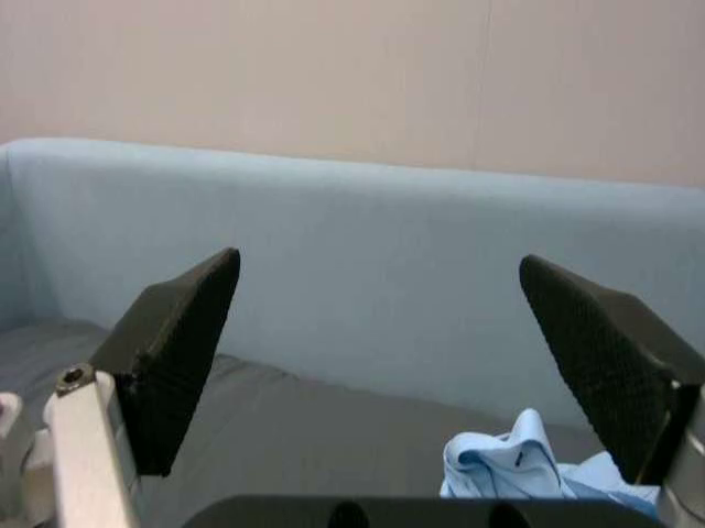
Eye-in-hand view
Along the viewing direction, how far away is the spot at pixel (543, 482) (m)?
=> approx. 0.425 metres
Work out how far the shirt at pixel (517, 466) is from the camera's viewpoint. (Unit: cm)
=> approx. 43.6 centimetres
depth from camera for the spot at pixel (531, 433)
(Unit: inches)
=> approx. 16.4 inches
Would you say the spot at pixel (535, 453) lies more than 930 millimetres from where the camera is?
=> no
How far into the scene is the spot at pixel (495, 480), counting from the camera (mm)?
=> approx. 458 millimetres
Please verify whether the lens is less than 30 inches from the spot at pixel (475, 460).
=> yes
